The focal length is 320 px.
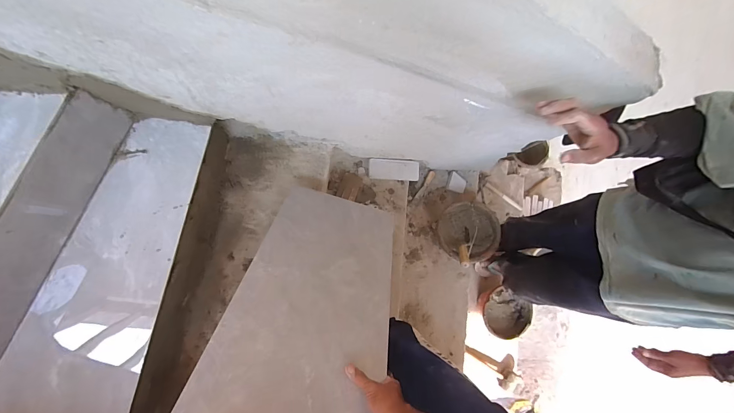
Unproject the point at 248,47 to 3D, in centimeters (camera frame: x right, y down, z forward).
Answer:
(-17.2, -23.2, 45.9)

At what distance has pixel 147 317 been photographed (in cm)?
72.4

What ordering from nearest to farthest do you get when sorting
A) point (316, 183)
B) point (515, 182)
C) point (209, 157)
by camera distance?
point (209, 157), point (316, 183), point (515, 182)

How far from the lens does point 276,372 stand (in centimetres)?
56.8

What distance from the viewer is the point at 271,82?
22.41 inches

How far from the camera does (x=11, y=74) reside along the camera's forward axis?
505mm

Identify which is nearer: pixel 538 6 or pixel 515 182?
pixel 538 6

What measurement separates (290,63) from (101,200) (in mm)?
566

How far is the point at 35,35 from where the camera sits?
0.419 m

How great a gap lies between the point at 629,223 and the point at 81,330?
1.308m

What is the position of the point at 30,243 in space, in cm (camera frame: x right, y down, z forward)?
(-65.8, 7.3, 61.6)

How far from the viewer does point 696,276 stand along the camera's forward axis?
627 mm

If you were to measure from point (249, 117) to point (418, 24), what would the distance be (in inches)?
17.98

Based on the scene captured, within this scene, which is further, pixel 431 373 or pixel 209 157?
pixel 209 157

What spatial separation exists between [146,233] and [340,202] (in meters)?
0.484

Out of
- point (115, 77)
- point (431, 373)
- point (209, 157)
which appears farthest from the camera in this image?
point (209, 157)

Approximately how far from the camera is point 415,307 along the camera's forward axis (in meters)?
1.377

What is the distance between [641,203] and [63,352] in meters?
1.382

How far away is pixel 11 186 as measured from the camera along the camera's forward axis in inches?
21.35

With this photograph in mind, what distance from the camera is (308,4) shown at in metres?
0.375

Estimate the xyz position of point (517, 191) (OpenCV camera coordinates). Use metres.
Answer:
(0.790, -0.076, 1.650)

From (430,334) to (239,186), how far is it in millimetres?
990
